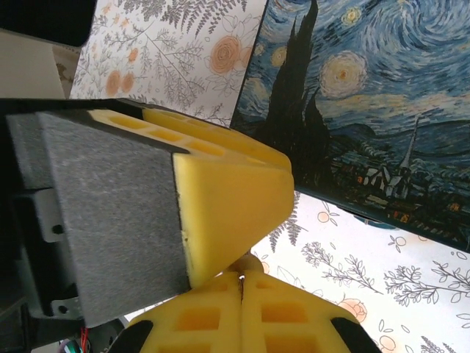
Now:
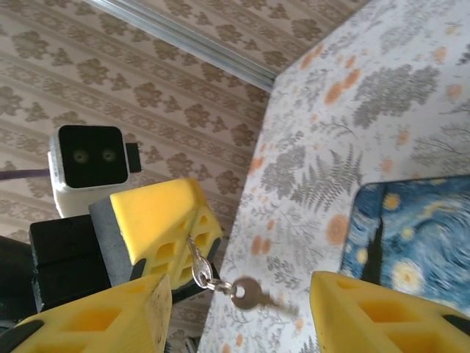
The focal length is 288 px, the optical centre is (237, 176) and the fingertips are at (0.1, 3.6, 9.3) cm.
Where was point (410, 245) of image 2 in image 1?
[354, 33]
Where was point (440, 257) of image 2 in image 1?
[394, 41]
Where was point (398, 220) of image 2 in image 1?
[340, 1]
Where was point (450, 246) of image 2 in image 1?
[412, 25]
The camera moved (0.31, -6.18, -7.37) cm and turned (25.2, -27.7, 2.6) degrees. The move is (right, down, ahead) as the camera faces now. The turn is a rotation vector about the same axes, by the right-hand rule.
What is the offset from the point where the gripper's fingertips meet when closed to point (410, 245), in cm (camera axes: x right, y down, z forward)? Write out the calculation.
Same point in image 1: (354, 33)
Lens distortion: small
Corrected for the turn = (354, 33) rotated by (-25.2, 27.7, -2.6) degrees = (534, 138)
Shift in x = 534 − 410 = 124 px
Pixels from centre = 534 − 237 = 297 px
Depth = (focal length × move right − pixels from centre × move ahead) / shift = (288 × 0.31 − 297 × (-7.37)) / 124 = (89.28 − (-2188.89)) / 124 = 2278.17 / 124 = 18.4 cm
Right of the camera ≈ 11.3 cm
Down from the camera ≈ 4.5 cm
Offset = (right, down, depth) − fingertips = (11.3, 4.5, 18.4) − (0.1, 3.6, 9.3) = (11.2, 0.9, 9.1) cm
Between the fingers? no
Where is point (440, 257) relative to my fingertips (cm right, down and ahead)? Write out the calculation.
Same point in image 1: (394, 41)
Lens distortion: small
Corrected for the turn = (394, 41) rotated by (-25.2, 27.7, -2.6) degrees = (609, 136)
Shift in x = 609 − 440 = 169 px
Pixels from centre = 609 − 237 = 372 px
Depth = (focal length × move right − pixels from centre × move ahead) / shift = (288 × 0.31 − 372 × (-7.37)) / 169 = (89.28 − (-2741.64)) / 169 = 2830.92 / 169 = 16.8 cm
Right of the camera ≈ 12.1 cm
Down from the camera ≈ 4.7 cm
Offset = (right, down, depth) − fingertips = (12.1, 4.7, 16.8) − (0.1, 3.6, 9.3) = (12.0, 1.1, 7.5) cm
Between the fingers? no
